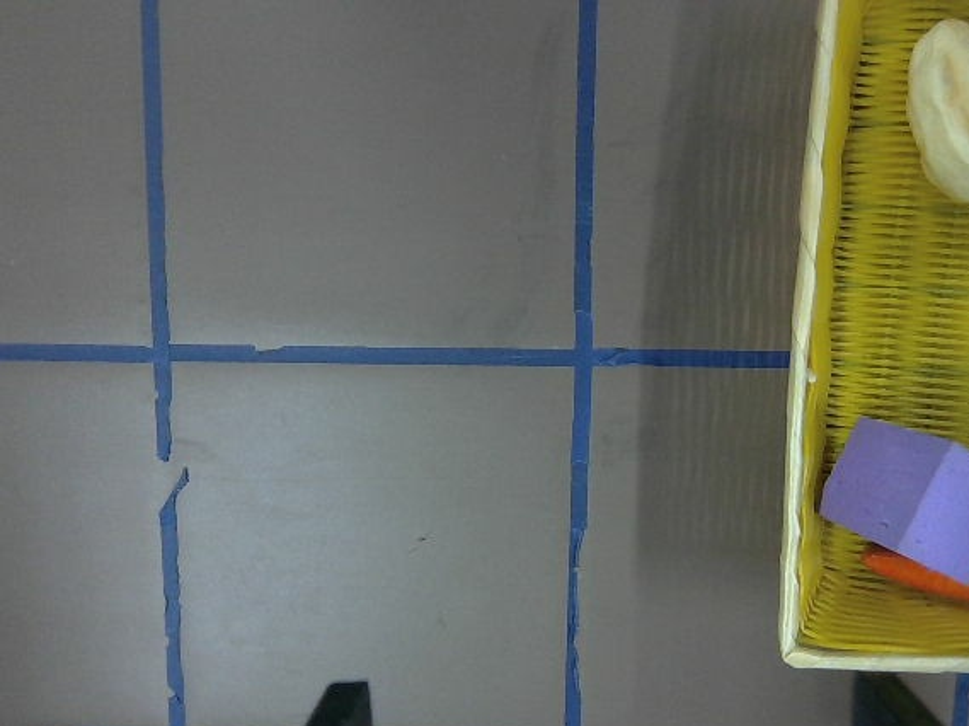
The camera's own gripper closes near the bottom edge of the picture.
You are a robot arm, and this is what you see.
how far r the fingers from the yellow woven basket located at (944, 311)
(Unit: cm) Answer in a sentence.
Right now, the yellow woven basket is 37.1 cm from the gripper tips.
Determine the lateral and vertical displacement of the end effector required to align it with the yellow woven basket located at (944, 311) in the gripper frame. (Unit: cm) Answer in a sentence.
The alignment correction needed for the yellow woven basket located at (944, 311) in gripper coordinates is 20.8 cm to the right and 8.4 cm up.
